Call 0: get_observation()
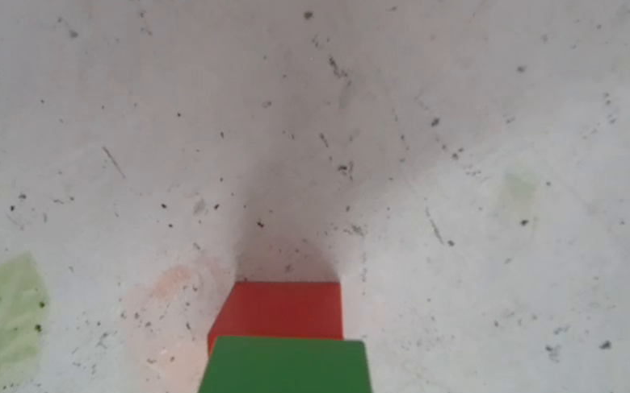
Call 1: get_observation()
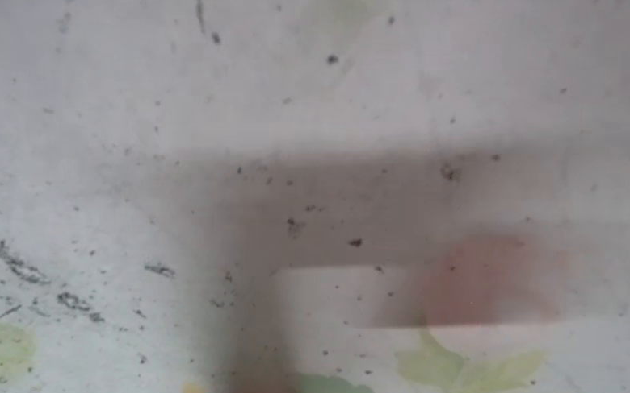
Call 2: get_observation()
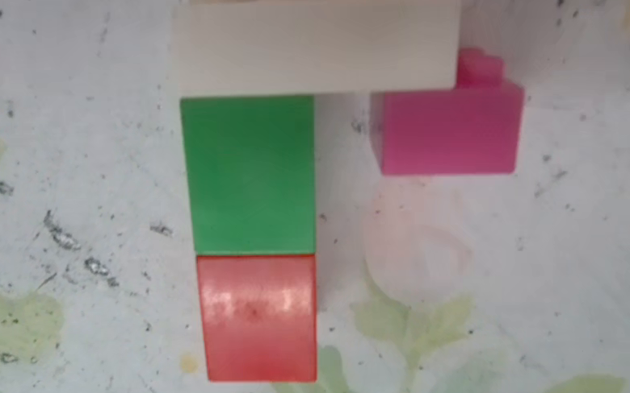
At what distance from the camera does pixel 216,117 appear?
0.128 m
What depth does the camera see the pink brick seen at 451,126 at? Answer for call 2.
0.130 m
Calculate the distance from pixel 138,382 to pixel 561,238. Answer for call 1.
0.120 m
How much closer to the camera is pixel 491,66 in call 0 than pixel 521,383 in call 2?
0.044 m
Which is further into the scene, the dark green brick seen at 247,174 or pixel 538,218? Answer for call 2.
pixel 538,218
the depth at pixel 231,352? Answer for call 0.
0.109 m
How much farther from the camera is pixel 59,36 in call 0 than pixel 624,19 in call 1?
0.057 m
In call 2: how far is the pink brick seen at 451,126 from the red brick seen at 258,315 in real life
0.068 m
